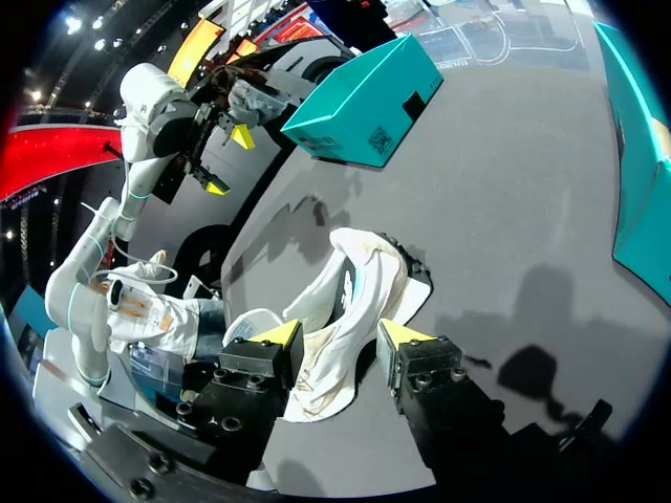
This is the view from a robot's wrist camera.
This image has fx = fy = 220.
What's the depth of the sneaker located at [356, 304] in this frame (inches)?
7.7 in.

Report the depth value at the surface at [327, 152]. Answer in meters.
0.529 m.

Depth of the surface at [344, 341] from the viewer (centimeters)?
19.7 cm.

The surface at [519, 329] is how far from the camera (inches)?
5.8 in.

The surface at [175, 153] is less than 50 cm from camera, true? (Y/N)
Y.

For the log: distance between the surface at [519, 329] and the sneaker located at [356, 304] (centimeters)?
16.3 cm.

